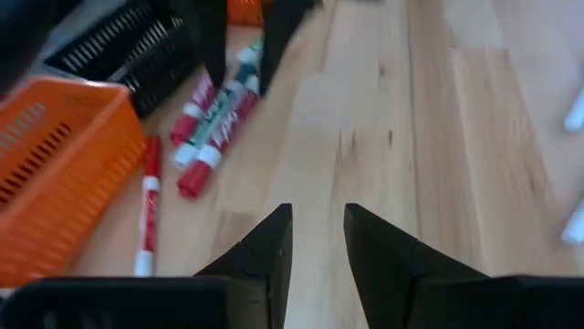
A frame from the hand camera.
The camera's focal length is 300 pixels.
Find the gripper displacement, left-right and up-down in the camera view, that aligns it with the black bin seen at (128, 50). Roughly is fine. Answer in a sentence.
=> The in-plane displacement between the gripper axis and the black bin seen at (128, 50) amounts to 20 centimetres to the left and 7 centimetres up.
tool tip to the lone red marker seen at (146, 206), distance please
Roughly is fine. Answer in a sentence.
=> The distance separating the lone red marker seen at (146, 206) from the fingertips is 15 centimetres.
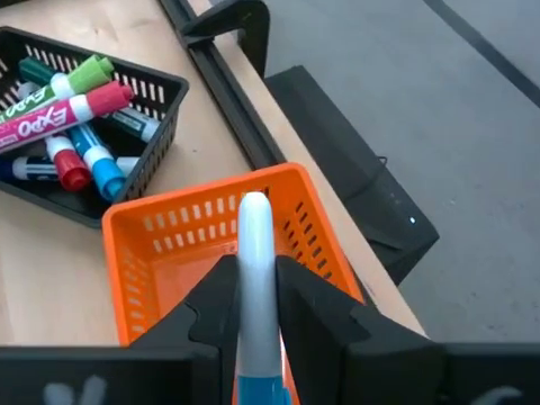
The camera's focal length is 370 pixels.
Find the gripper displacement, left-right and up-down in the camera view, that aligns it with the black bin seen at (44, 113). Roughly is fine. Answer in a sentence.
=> The in-plane displacement between the gripper axis and the black bin seen at (44, 113) amounts to 12 centimetres to the left and 3 centimetres up.
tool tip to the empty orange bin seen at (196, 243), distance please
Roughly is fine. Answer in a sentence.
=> The distance separating the empty orange bin seen at (196, 243) from the fingertips is 13 centimetres.
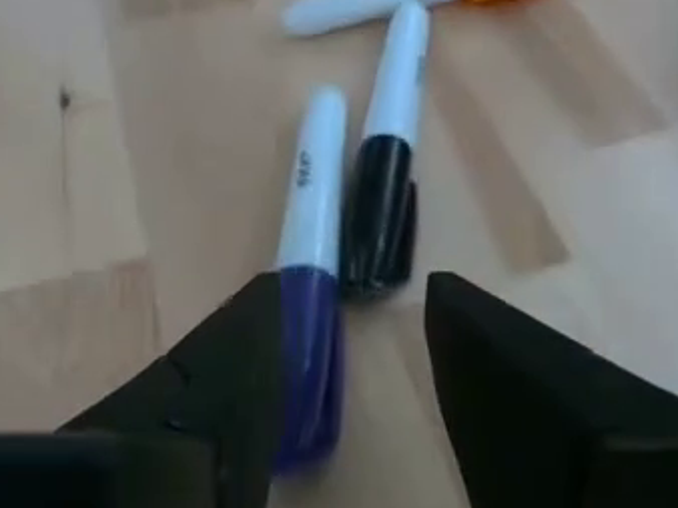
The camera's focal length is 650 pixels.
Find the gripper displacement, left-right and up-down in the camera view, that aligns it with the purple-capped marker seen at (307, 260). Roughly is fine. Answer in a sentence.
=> The in-plane displacement between the gripper axis and the purple-capped marker seen at (307, 260) amounts to 1 centimetre to the left and 0 centimetres up.
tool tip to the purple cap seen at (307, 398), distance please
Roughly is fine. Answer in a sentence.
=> The distance separating the purple cap seen at (307, 398) from the fingertips is 2 centimetres.
